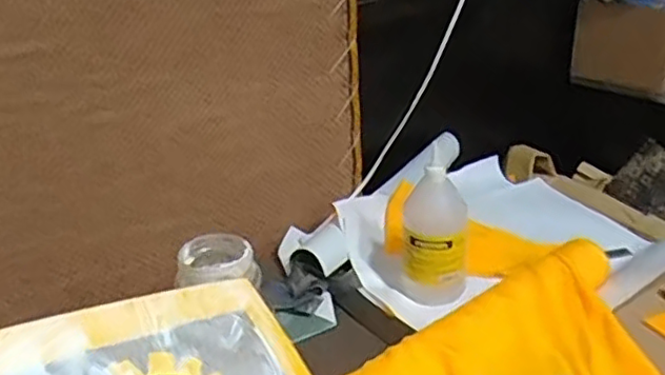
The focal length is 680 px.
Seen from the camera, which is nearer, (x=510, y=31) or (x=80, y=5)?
(x=80, y=5)

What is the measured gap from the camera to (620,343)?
2.298 ft

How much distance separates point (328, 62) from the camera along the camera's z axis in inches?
35.95

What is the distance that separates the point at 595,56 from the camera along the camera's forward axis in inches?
53.92

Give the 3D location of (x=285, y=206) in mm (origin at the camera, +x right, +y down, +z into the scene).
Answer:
(-65, 27, 944)

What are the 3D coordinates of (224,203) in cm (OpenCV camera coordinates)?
(-14.1, 2.1, 88.4)

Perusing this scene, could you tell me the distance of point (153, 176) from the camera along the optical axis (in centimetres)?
82.0

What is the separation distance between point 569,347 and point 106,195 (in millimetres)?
539

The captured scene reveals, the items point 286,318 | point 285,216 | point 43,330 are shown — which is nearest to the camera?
point 43,330

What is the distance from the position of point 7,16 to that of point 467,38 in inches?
35.86

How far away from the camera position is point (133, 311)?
272mm

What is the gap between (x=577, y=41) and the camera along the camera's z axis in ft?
4.592

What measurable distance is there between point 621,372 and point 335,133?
0.476 metres

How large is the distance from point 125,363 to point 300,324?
0.559m

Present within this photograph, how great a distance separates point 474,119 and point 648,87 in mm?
339

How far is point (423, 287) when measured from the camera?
0.837m

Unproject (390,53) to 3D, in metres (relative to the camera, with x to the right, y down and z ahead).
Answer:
(0.117, -0.270, 1.362)

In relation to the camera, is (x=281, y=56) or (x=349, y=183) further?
(x=349, y=183)

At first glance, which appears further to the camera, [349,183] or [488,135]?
[488,135]

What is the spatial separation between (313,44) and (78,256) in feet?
1.298

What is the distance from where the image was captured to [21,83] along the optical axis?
0.704 meters

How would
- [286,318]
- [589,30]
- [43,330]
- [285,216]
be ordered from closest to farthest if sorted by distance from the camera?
[43,330], [286,318], [285,216], [589,30]

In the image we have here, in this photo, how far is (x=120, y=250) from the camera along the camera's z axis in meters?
0.821
